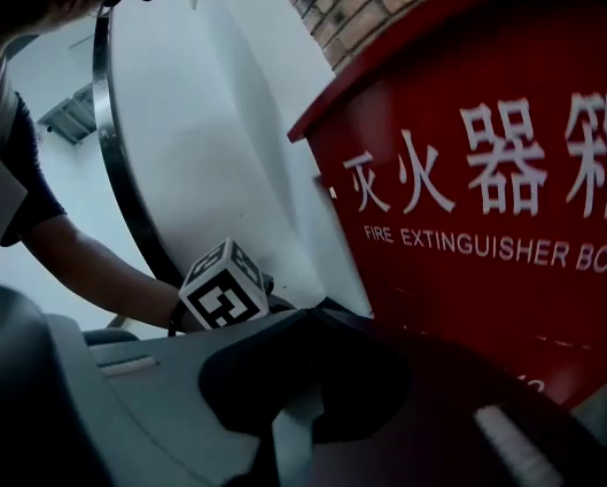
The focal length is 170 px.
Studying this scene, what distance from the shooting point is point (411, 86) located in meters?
0.07

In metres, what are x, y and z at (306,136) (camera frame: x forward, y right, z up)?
(0.198, 0.003, 0.138)

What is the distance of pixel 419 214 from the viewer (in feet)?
0.41

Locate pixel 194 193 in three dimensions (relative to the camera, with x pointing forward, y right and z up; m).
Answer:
(0.370, -0.264, 0.114)

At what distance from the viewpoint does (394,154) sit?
115mm

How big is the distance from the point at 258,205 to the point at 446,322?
443 mm

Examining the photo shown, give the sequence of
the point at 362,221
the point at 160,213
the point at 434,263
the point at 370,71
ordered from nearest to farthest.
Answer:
the point at 370,71 < the point at 434,263 < the point at 362,221 < the point at 160,213

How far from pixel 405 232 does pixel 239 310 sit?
172 mm

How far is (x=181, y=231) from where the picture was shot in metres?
0.37

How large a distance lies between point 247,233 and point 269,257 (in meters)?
0.09

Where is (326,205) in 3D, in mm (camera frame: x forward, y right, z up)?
(306, 41, 69)

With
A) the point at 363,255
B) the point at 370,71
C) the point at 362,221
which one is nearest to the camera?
the point at 370,71

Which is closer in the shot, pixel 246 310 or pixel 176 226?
pixel 246 310

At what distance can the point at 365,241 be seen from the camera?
0.705ft

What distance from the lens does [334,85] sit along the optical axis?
107 mm

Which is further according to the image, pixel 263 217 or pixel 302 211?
pixel 263 217

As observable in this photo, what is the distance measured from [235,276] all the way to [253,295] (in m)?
0.02

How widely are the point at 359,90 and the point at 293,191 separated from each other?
0.28 m

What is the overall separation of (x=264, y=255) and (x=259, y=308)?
1.040 ft

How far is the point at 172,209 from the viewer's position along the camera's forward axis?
0.35 meters

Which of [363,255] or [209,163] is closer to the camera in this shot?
[363,255]

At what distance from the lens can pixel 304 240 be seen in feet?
1.53

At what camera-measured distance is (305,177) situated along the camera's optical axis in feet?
1.00
